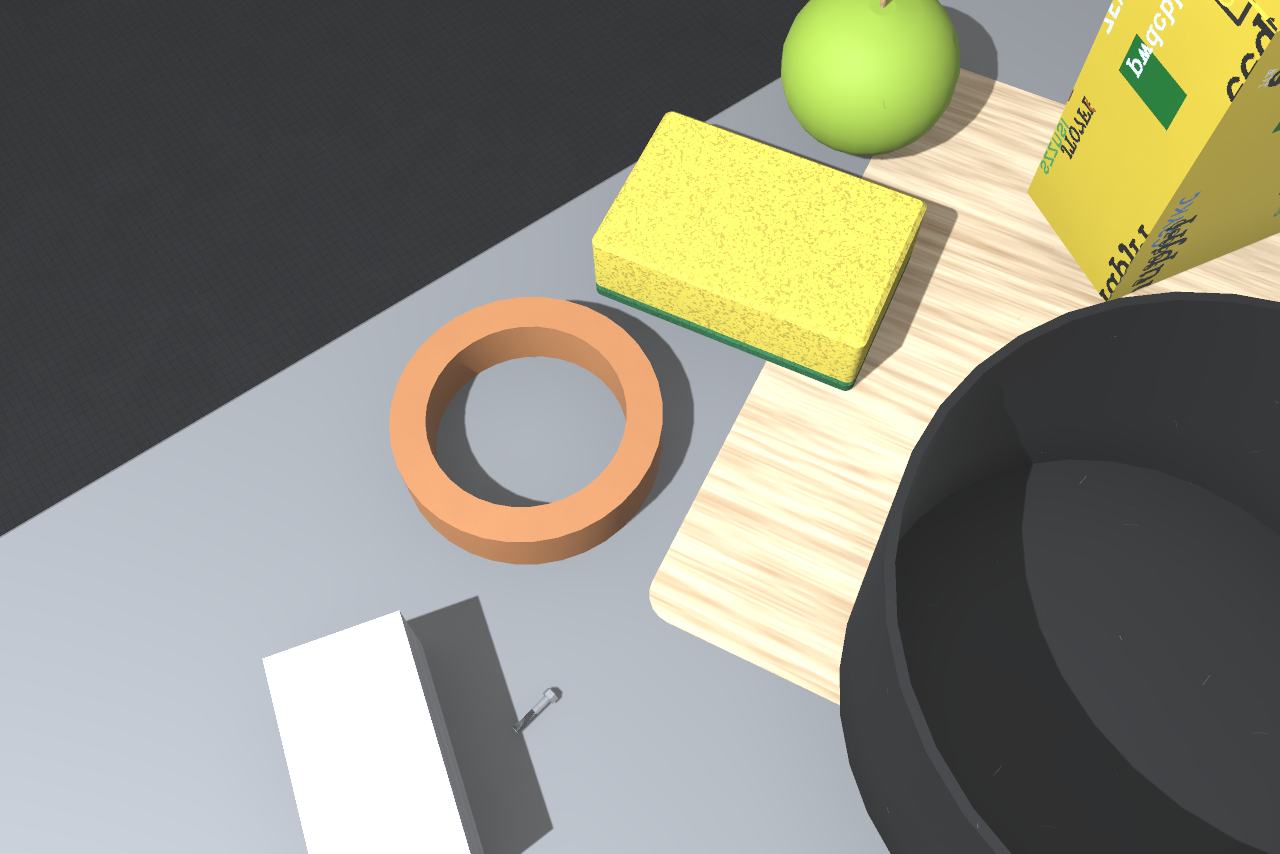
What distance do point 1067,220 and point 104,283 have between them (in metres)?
1.341

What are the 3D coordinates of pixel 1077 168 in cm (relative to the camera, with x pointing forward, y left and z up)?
(48.0, -17.4, 10.3)

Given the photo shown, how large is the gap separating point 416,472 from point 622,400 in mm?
85

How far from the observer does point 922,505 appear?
17.24 inches

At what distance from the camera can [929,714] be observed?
42.2 centimetres

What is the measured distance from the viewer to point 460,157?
160.5cm

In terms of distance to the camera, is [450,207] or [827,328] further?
[450,207]

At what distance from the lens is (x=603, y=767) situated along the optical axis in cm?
42.0

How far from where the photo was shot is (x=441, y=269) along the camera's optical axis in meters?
1.529

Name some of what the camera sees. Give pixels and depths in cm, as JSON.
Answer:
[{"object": "sponge", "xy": [757, 248], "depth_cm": 46.7}]

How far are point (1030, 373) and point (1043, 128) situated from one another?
0.657ft

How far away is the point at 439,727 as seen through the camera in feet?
1.321

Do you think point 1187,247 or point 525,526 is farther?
point 1187,247

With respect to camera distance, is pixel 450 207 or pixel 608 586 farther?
pixel 450 207

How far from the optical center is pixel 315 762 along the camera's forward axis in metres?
0.380

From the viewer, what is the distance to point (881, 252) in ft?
1.528

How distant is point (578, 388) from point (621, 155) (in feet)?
3.836

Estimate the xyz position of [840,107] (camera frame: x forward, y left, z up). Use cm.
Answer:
(48.7, -8.1, 12.9)
